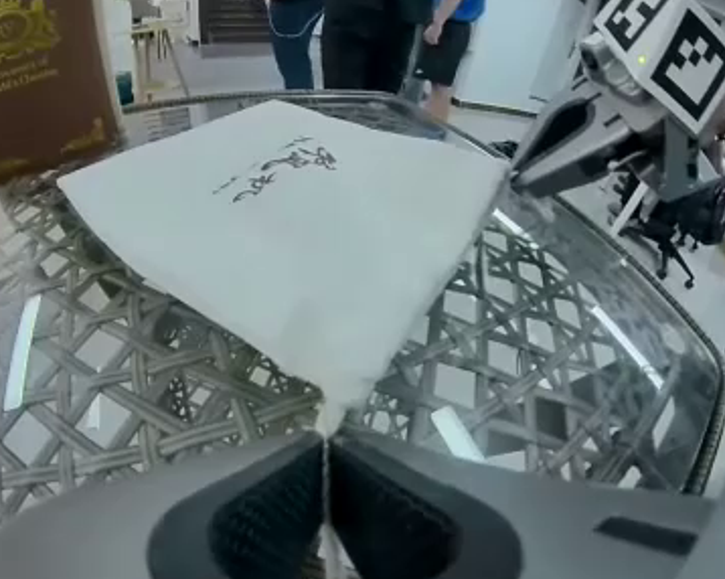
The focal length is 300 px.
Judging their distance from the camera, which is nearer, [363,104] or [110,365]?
[110,365]

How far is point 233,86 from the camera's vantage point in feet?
9.036

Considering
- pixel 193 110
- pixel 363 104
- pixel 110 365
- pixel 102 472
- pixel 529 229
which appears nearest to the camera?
pixel 102 472

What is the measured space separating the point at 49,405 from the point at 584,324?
324 millimetres

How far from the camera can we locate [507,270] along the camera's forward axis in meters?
0.226

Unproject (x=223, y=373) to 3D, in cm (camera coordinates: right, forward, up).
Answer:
(-6.3, 12.9, -4.0)

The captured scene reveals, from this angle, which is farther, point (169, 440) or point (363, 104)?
point (363, 104)

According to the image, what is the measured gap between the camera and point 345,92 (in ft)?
1.539

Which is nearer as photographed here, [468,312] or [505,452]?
[505,452]

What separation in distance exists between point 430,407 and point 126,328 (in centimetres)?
15.7

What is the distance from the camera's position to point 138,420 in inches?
4.08

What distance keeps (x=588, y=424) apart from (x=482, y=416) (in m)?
0.073

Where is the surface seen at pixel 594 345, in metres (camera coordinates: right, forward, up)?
(0.164, 0.191, -0.039)

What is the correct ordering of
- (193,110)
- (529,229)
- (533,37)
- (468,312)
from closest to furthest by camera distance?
(468,312) → (529,229) → (193,110) → (533,37)

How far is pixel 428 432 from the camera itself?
0.130m

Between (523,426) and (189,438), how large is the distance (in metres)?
0.154

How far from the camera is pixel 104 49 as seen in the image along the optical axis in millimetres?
191

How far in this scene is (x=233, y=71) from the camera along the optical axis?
3.073m

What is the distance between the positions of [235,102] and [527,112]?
530.1 centimetres

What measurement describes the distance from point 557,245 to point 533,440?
19.9 cm

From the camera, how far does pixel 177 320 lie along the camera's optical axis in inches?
5.54

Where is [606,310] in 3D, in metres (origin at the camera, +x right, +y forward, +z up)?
(0.201, 0.221, -0.018)

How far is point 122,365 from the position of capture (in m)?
0.118
